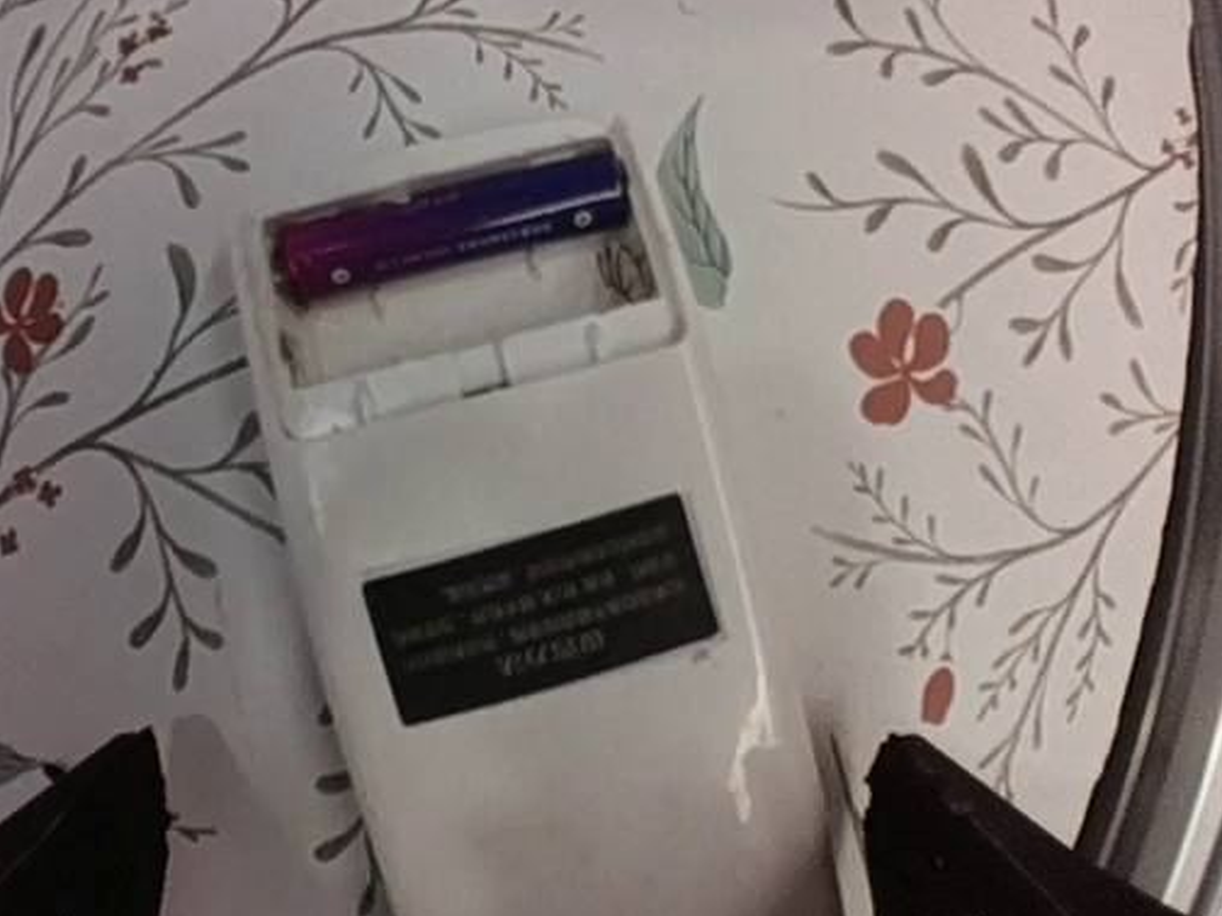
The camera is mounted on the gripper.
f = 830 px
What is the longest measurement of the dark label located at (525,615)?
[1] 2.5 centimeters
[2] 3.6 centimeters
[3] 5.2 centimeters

2

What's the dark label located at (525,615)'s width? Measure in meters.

0.017 meters.

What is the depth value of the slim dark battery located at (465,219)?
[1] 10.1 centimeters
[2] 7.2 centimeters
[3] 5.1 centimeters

1

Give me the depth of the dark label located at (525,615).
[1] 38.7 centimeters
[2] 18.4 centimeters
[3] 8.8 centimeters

3

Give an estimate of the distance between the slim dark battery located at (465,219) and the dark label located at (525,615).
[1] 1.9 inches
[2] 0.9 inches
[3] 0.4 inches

1

